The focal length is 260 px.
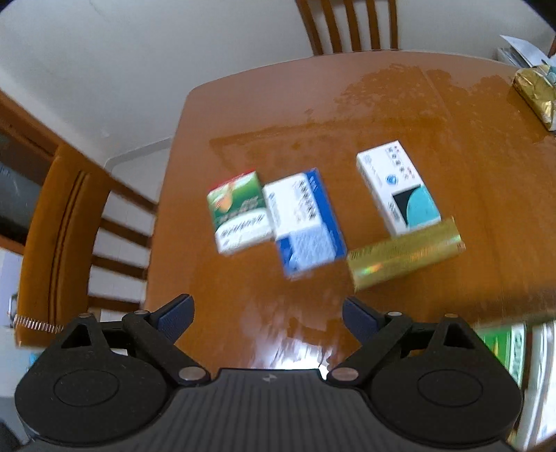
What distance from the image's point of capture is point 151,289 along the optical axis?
1.048ft

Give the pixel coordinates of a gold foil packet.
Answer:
(535,92)

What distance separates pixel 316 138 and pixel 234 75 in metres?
0.24

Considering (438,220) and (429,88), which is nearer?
(438,220)

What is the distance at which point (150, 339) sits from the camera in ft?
0.22

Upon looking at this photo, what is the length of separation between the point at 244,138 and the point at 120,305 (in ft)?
1.34

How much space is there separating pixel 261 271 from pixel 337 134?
20.1 cm

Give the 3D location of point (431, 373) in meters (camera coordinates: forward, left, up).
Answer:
(0.050, -0.039, -0.034)

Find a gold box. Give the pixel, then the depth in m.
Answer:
(405, 252), 0.229 m

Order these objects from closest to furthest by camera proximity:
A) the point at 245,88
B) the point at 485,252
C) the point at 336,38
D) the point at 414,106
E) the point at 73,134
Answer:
the point at 485,252 < the point at 414,106 < the point at 245,88 < the point at 336,38 < the point at 73,134

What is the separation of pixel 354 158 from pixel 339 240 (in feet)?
0.37

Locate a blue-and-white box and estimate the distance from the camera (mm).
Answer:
(303, 221), 272 mm

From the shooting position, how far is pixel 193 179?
35.6 centimetres

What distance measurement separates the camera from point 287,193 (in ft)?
0.94

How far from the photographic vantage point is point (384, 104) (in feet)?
1.03

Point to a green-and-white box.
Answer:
[240,211]

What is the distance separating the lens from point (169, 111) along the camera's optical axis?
3.602 feet

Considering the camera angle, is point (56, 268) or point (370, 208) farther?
point (56, 268)

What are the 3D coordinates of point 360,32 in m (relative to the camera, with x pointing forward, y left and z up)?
(0.677, -0.305, 0.740)

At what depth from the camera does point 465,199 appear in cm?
24.6

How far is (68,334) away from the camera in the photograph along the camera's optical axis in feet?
0.20
